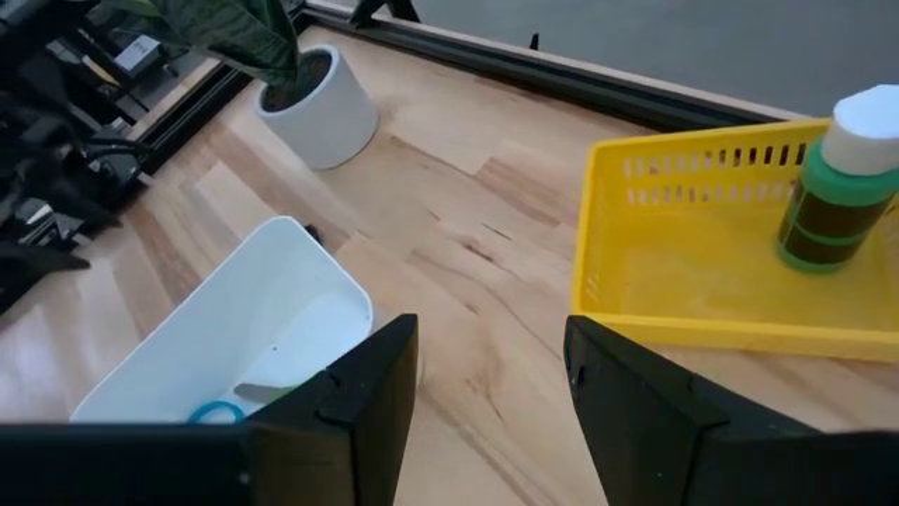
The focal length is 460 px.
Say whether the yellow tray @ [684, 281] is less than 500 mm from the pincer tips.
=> yes
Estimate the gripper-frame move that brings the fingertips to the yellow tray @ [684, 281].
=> right by 125 mm, down by 51 mm, forward by 146 mm
